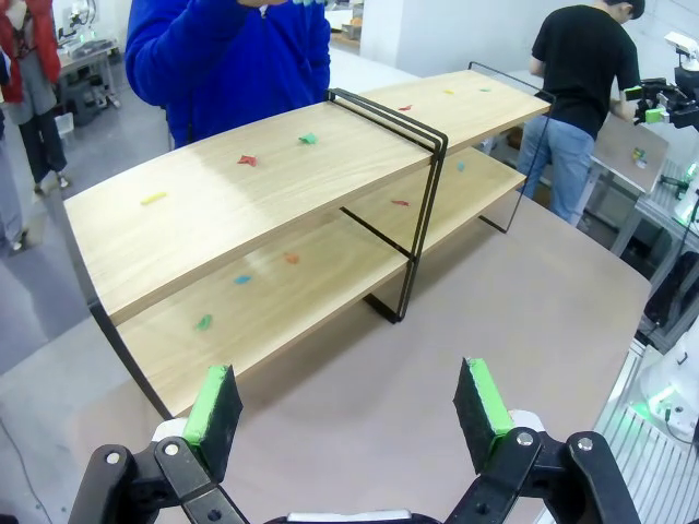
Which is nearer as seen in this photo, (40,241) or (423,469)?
(423,469)

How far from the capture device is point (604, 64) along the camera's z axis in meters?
1.115

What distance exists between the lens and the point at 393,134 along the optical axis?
19.17 inches

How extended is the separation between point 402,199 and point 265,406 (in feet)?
1.379

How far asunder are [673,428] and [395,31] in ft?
6.713

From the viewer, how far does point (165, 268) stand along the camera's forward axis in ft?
0.974

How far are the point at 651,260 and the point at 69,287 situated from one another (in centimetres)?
334.9

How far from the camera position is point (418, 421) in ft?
1.874

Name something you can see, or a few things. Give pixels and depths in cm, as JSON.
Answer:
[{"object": "green glow", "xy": [641, 409], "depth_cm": 71.9}]

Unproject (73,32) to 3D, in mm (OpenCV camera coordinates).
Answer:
(-2738, -2332, 2703)

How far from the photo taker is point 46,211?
211.1cm

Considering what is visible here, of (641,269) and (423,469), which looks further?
(641,269)

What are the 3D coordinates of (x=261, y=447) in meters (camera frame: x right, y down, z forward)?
(-0.129, 0.258, 0.523)

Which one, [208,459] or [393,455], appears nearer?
[208,459]

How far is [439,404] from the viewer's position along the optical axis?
1.947 ft

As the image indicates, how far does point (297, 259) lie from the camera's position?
573mm

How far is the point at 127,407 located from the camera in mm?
534

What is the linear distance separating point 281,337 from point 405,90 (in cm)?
44.1
